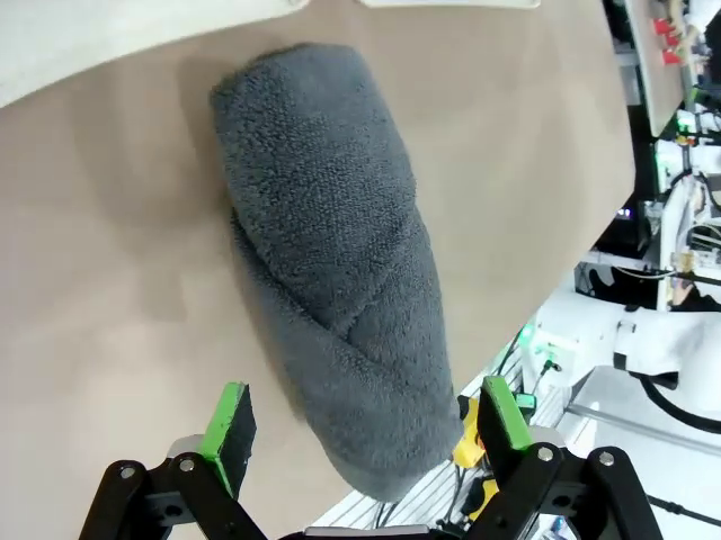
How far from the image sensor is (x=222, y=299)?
20.5cm

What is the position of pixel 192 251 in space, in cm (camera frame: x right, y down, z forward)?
(-8.3, -1.2, 19.1)

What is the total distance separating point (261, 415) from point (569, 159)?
0.430 m

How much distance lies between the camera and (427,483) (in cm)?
58.5

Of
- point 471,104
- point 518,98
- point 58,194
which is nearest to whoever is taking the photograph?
point 58,194

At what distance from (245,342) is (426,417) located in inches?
4.09

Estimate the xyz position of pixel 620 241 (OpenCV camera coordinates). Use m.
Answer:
(1.668, -0.224, 2.247)

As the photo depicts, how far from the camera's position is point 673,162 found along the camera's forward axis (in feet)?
4.108

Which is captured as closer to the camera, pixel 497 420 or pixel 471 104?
pixel 497 420

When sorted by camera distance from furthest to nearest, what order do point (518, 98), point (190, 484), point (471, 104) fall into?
1. point (518, 98)
2. point (471, 104)
3. point (190, 484)

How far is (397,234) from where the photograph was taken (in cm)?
16.1

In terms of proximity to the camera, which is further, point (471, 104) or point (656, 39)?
point (656, 39)

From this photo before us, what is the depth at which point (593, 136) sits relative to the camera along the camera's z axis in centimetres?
47.7

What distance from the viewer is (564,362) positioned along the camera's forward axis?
0.680 meters

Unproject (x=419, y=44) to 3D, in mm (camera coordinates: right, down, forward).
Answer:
(44, -169, 263)

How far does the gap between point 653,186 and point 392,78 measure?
61.77 inches

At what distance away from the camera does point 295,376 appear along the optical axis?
0.185 m

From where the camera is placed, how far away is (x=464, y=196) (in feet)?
1.026

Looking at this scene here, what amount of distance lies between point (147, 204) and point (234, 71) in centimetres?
8.3

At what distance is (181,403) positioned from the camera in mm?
196

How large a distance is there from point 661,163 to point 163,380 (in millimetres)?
1753

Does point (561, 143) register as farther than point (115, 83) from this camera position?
Yes

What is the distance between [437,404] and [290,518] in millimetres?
151
